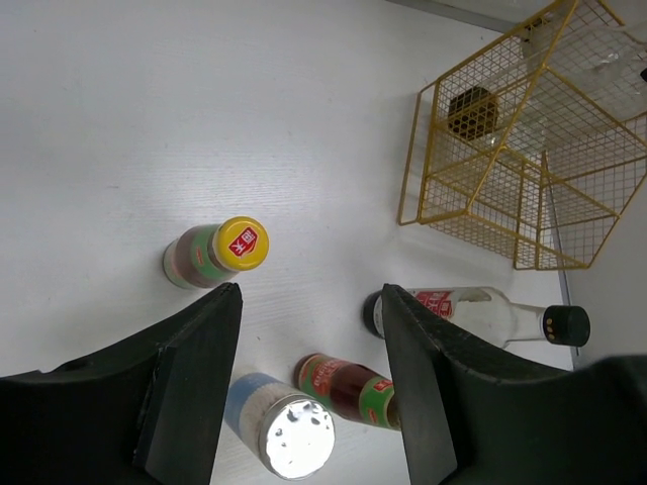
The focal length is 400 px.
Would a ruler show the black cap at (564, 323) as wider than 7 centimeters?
no
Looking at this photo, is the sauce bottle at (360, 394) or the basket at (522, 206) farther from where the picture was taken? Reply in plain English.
The basket is farther.
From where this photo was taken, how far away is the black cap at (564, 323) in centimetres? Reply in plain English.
Estimated at 29.6 centimeters.
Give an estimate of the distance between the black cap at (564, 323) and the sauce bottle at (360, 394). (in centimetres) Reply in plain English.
About 17.2 centimeters, straight-line.
